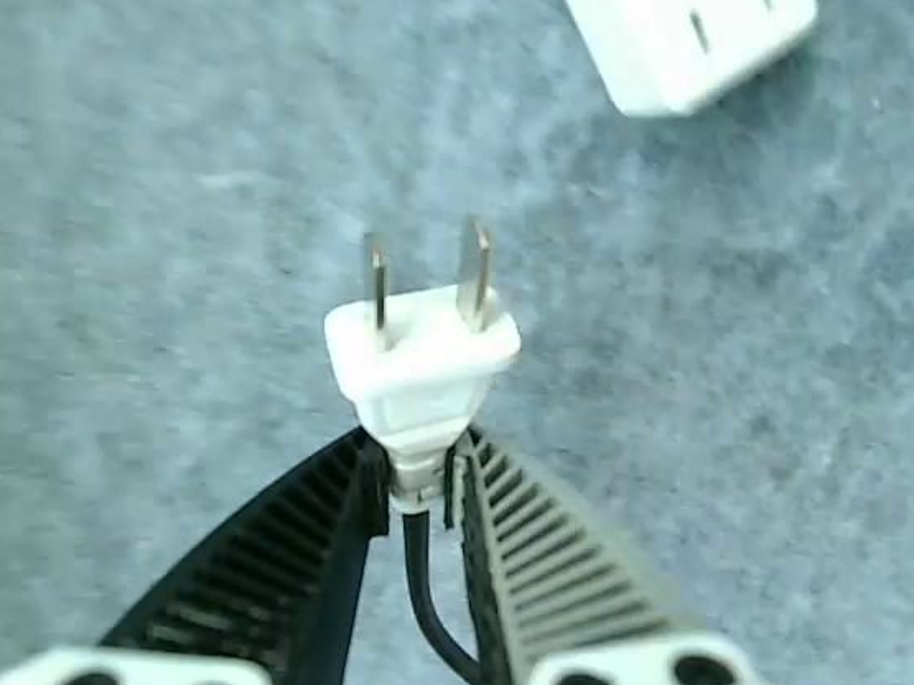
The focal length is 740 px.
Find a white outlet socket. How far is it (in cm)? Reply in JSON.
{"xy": [684, 17], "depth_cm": 11.1}
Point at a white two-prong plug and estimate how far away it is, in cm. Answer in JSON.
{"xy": [419, 356], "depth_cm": 10.1}
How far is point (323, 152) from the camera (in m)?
0.144
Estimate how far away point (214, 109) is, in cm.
14.1
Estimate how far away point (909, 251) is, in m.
0.150
